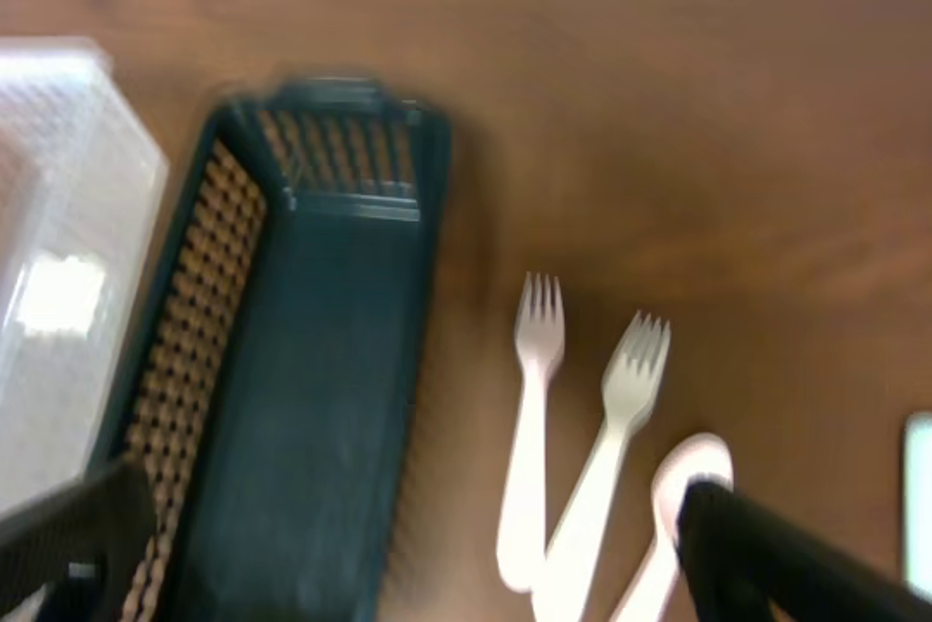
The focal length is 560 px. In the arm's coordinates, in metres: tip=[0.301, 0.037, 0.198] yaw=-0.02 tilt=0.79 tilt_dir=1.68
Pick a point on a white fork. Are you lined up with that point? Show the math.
White fork: pixel (632, 377)
Going straight down, the gripper lands at: (461, 516)
Offset right in the image ≈ 0.093 m
Offset up in the image ≈ 0.070 m
Image right, in the arm's axes = (cos(yaw), sin(yaw)) = (cos(-0.02), sin(-0.02)) = (1.000, -0.020)
Image up, in the arm's axes = (-sin(yaw), cos(yaw)) = (0.020, 1.000)
Move = offset right · image right + offset up · image up = 0.093 · (1.000, -0.020) + 0.070 · (0.020, 1.000) = (0.094, 0.068) m
Target = tip + move = (0.301, 0.037) + (0.094, 0.068) = (0.395, 0.105) m
Length of the move = √(0.094² + 0.068²) = 0.116 m
Lined up (within 0.02 m)? 0.116 ≥ 0.02, so no
